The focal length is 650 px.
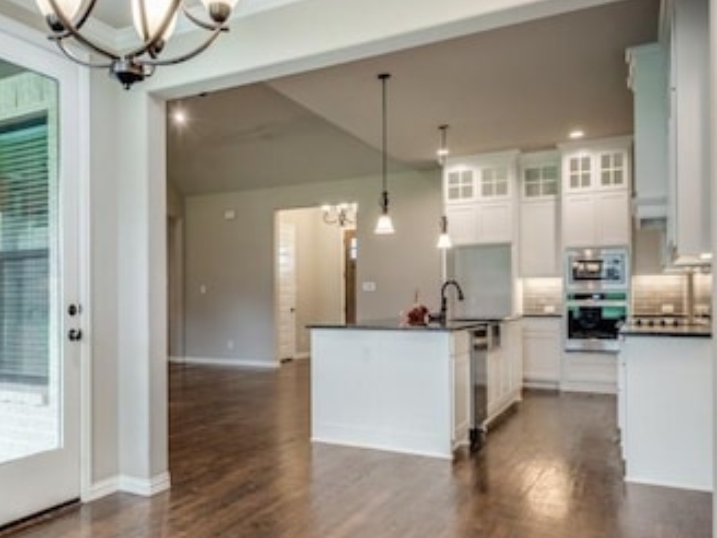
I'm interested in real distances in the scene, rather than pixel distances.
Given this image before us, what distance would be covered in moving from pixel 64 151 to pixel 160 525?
2.08 metres

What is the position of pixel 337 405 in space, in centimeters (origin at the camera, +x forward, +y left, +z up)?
(512, 19, -108)

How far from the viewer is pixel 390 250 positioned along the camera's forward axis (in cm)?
976

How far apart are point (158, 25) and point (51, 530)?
250 centimetres

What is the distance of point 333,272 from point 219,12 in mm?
10527

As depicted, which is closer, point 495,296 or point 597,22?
point 597,22

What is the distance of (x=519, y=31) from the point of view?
4516 millimetres

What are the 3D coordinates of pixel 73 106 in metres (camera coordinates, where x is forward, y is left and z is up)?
(3.51, 1.62, 0.92)

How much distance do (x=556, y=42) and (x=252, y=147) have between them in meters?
5.26

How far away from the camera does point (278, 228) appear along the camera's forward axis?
1064cm

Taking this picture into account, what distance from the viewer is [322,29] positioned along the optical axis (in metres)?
3.26

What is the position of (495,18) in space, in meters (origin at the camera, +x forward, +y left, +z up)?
(3.01, -0.57, 1.08)

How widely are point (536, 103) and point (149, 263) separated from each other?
161 inches

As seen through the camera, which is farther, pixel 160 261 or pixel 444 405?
pixel 444 405

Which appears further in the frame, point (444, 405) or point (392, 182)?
point (392, 182)

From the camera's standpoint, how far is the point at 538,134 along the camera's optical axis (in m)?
7.55

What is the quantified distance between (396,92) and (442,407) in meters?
2.77

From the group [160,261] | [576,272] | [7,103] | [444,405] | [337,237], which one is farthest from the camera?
[337,237]

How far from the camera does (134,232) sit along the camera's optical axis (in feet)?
12.3

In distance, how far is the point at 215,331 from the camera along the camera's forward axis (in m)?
10.8

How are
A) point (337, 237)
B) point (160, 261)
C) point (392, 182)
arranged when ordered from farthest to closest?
1. point (337, 237)
2. point (392, 182)
3. point (160, 261)

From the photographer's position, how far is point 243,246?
35.0ft

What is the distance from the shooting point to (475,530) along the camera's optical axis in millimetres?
3312
